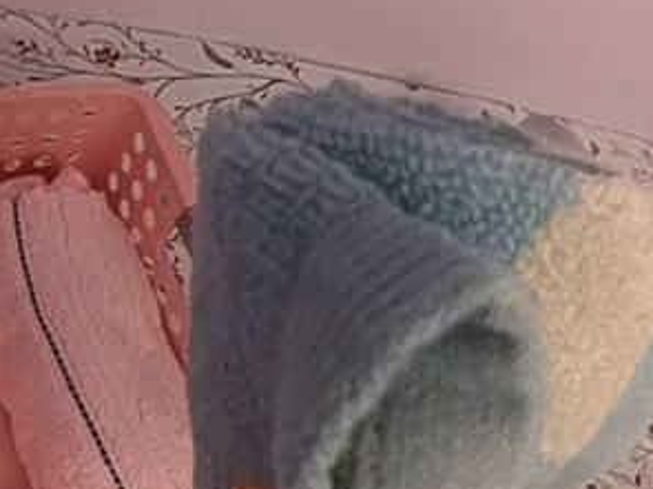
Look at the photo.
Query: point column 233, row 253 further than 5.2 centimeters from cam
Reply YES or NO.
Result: YES
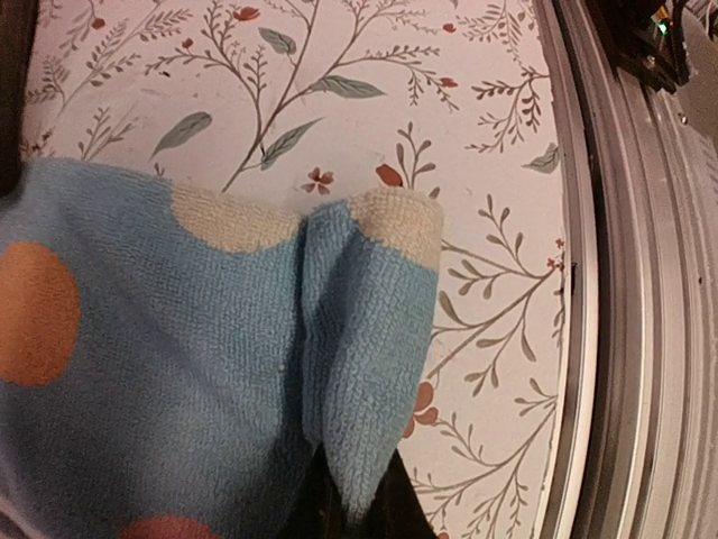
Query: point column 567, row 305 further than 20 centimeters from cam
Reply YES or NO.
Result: NO
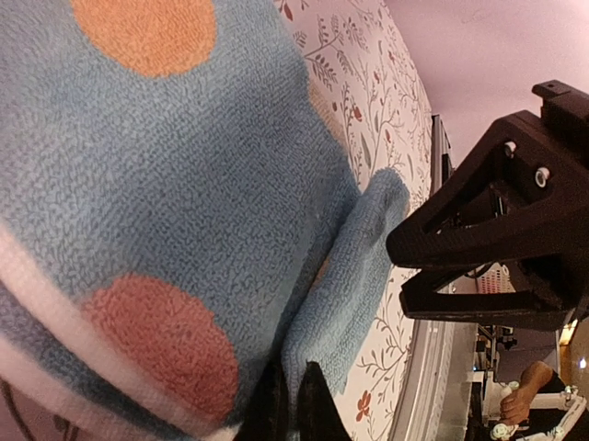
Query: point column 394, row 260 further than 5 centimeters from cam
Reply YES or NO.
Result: YES
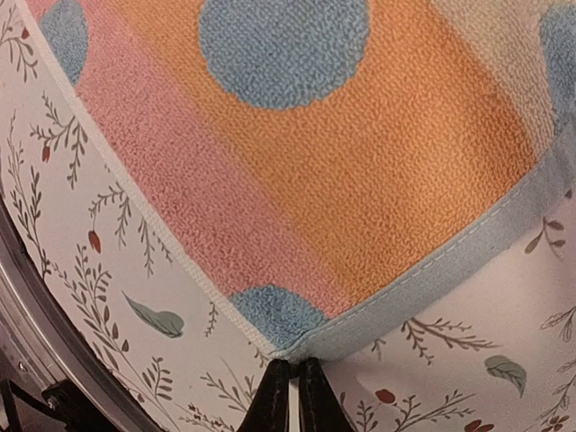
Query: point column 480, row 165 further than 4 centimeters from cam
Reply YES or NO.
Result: YES
